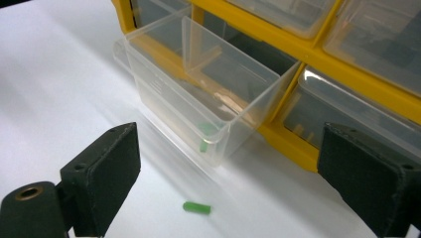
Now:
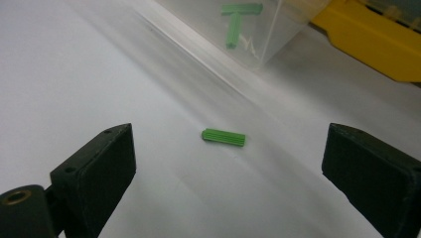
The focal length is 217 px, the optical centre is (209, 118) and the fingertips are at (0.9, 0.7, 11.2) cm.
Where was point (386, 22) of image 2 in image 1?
[294, 136]
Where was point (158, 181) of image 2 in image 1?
out of view
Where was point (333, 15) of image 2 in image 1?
[265, 129]
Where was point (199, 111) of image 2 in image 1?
[181, 188]
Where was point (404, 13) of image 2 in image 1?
[305, 129]
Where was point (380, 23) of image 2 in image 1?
[290, 137]
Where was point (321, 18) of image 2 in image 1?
[259, 129]
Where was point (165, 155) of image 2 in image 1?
[158, 219]
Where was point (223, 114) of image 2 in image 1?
[197, 191]
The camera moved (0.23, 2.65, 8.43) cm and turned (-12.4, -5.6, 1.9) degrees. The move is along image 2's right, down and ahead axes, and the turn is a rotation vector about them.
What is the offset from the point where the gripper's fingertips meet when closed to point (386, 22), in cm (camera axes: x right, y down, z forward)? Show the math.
Same point in image 1: (294, 136)
Lens distortion: small
Corrected for the turn = (294, 136) rotated by (12.4, 5.6, -1.9) degrees = (320, 85)
Shift in x = 320 - 386 = -66 px
Pixels from centre = 320 - 209 = 111 px
Depth = (focal length * move right - pixels from centre * move ahead) / shift = (217 * 0.23 - 111 * 8.43) / (-66) = (49.91 - 935.73) / (-66) = -885.82 / (-66) = 13.4 cm
Right of the camera = (x - centre x) * depth / focal length = (386 - 209) * 13.4 / 217 = 10.9 cm
Down from the camera = (y - centre y) * depth / focal length = (22 - 118) * 13.4 / 217 = -5.9 cm
From the fingertips = (right, down, depth) - fingertips = (10.9, -5.9, 13.4) - (0.9, 0.7, 11.2) = (10.0, -6.6, 2.2) cm
Would the fingertips close on that exact spot? no
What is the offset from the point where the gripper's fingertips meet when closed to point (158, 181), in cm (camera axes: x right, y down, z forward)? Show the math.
Same point in image 1: out of view, so can't triangulate
Depth by eye ~ 11.9 cm
Right of the camera = (x - centre x) * depth / focal length = (158 - 209) * 11.9 / 217 = -2.8 cm
Down from the camera = (y - centre y) * depth / focal length = (181 - 118) * 11.9 / 217 = 3.5 cm
From the fingertips = (right, down, depth) - fingertips = (-2.8, 3.5, 11.9) - (0.9, 0.7, 11.2) = (-3.7, 2.8, 0.7) cm
Would the fingertips close on that exact spot? no
